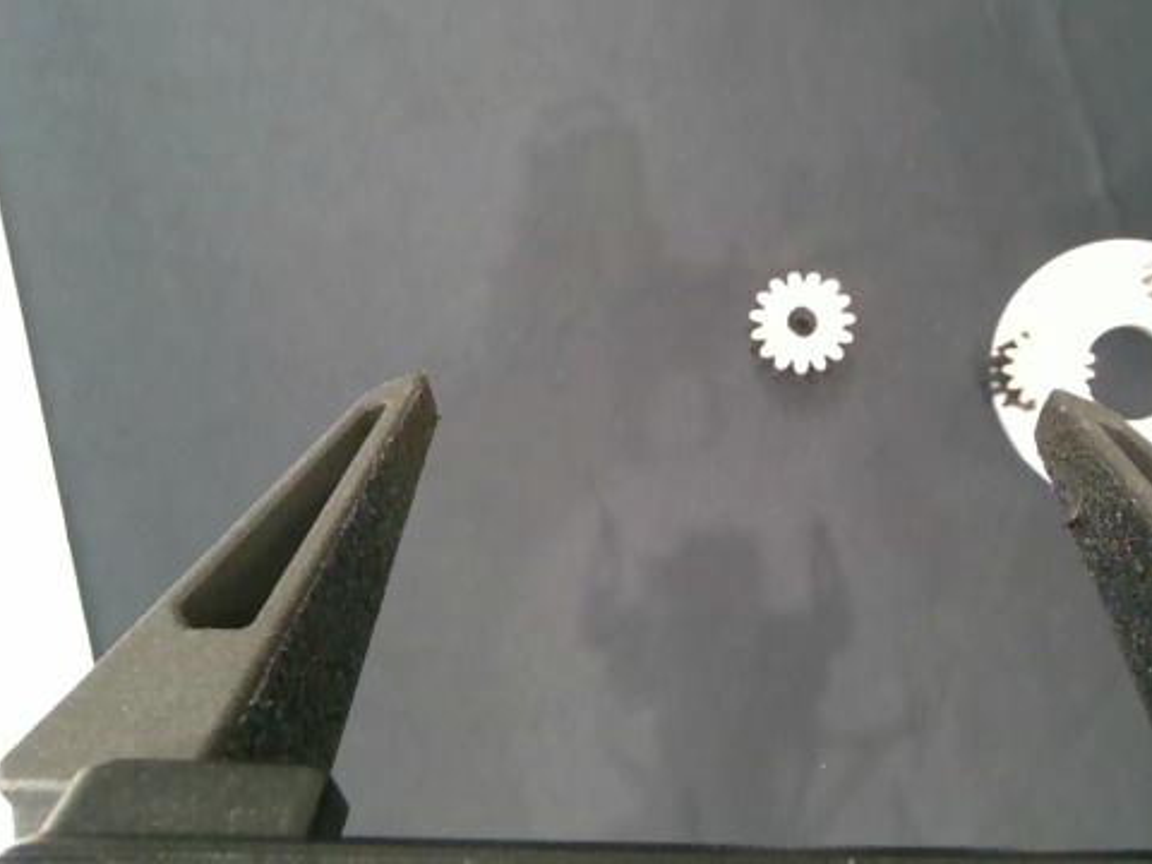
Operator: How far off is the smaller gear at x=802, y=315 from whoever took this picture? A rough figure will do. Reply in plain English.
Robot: Somewhere near 400 millimeters.
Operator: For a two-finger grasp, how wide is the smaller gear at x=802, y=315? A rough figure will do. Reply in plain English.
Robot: Around 50 millimeters across.
